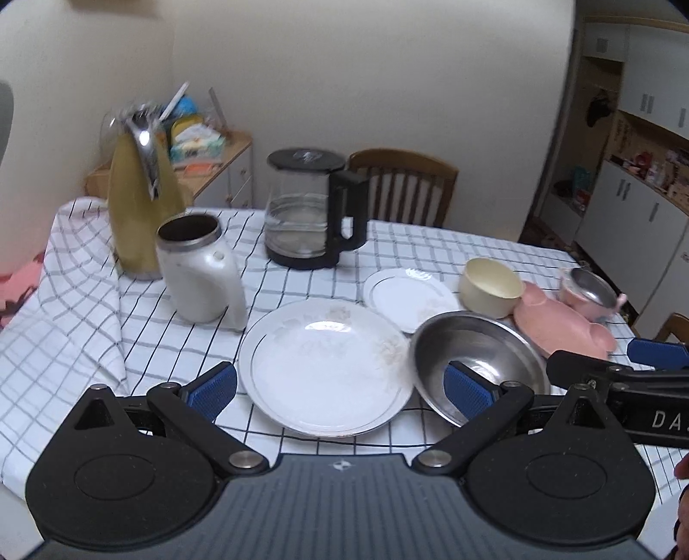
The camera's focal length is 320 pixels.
Tell me how far it is between the surface at x=526, y=148 and the big plate at x=323, y=366. In mm, please.
They're about 1336 millimetres apart.

How far does the camera sit from the surface at x=359, y=334? In mm, please.
Depth: 436 millimetres.

Find which of the big plate at x=323, y=366 and the surface at x=434, y=403 lies farther from the camera.
Probably the big plate at x=323, y=366.

Is the surface at x=486, y=212 or is the table at x=430, y=254 the farther one from the camera?
I'd go with the surface at x=486, y=212.

